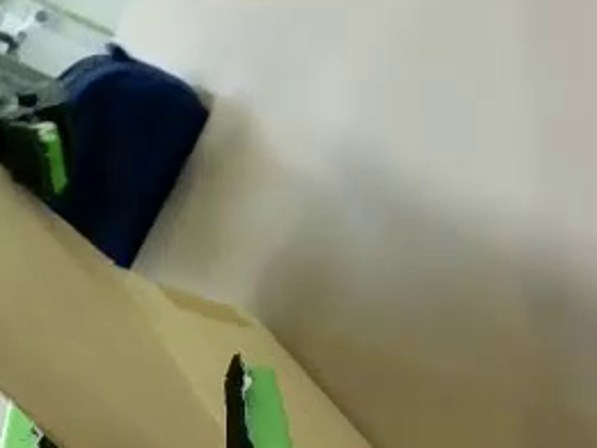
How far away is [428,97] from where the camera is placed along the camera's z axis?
376mm

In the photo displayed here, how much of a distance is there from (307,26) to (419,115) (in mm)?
139

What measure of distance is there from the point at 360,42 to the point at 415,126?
0.08m

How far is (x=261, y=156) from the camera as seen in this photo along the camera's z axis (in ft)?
1.58

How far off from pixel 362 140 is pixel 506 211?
110 mm

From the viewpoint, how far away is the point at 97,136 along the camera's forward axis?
52.4 cm

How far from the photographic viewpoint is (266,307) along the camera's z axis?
0.42 metres

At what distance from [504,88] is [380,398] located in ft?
0.45

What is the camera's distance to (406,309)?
0.34 metres

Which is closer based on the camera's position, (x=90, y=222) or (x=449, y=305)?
(x=449, y=305)

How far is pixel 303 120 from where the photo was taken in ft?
1.51

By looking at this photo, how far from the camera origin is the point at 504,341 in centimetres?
29.4

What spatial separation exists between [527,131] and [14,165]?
0.23 meters

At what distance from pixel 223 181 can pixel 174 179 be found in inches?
2.57

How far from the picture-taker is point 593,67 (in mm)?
300

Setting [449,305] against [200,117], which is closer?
[449,305]

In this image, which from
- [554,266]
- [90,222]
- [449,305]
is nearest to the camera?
[554,266]

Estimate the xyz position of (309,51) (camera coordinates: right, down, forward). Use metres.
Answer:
(0.008, -0.099, 0.476)

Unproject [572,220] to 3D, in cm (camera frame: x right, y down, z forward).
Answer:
(9.9, 0.0, 28.8)

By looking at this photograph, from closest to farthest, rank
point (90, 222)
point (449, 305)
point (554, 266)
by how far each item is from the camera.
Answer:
point (554, 266)
point (449, 305)
point (90, 222)

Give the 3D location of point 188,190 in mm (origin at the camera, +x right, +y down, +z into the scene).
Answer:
(-72, -22, 547)

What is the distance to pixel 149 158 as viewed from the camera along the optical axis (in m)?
0.54
